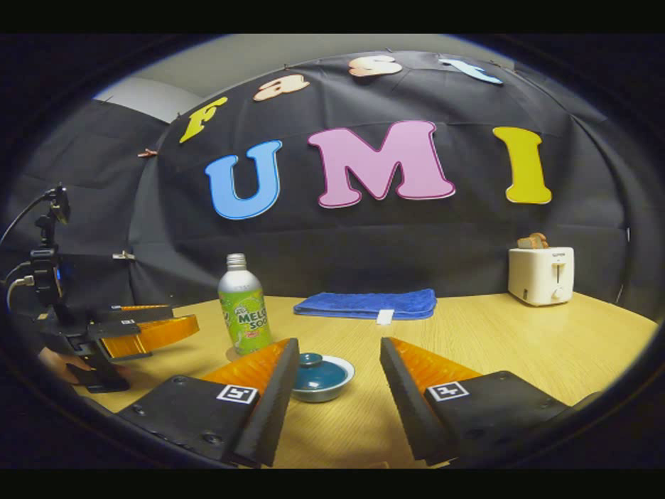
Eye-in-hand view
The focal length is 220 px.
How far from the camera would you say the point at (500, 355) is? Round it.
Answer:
18 centimeters
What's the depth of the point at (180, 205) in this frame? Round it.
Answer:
64 centimeters
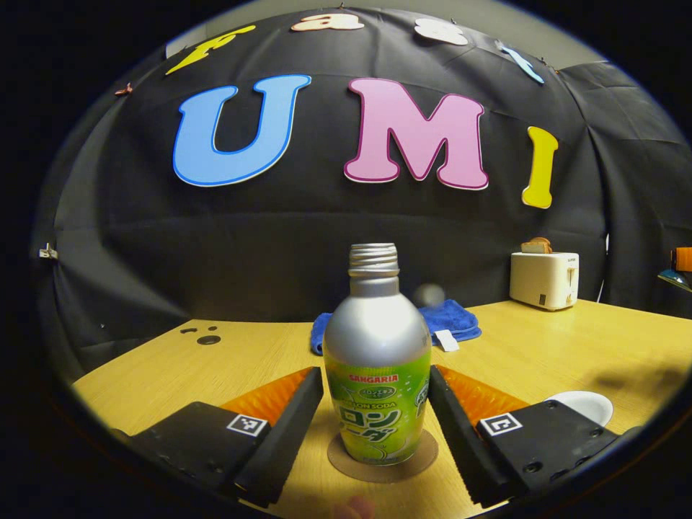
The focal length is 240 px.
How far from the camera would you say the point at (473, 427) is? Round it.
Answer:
6 centimeters
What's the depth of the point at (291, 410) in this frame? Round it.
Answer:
9 centimeters
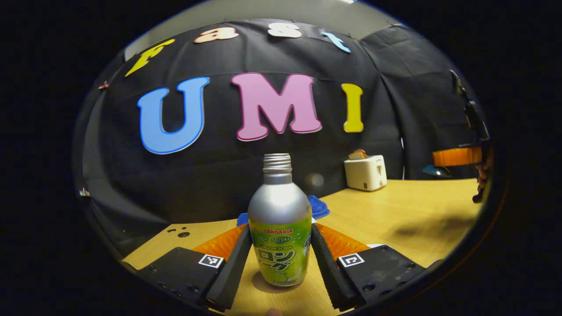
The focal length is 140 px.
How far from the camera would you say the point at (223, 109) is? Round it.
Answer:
43 centimeters
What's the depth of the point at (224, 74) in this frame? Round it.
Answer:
41 centimeters
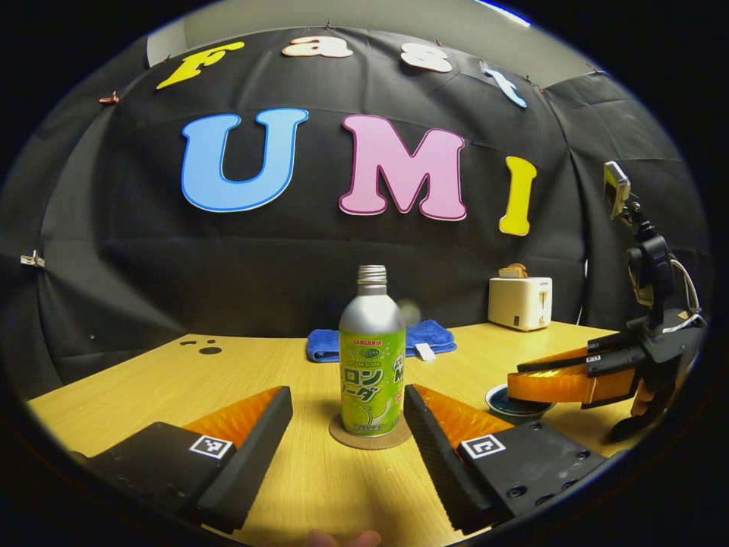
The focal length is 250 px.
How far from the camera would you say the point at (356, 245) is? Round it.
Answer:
56 centimeters
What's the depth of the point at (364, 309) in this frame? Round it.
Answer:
20 centimeters
